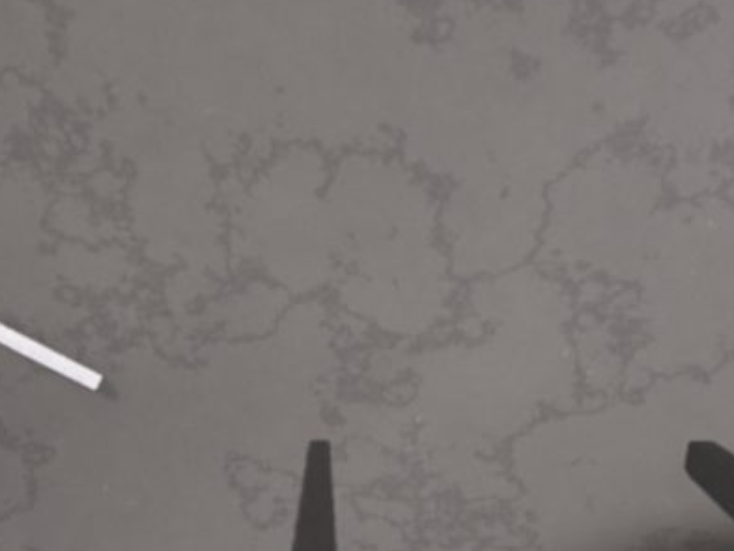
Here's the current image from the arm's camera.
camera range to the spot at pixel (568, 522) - 8.3 inches.
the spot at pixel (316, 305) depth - 6.7 inches.
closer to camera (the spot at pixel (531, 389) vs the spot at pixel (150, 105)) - The spot at pixel (150, 105).
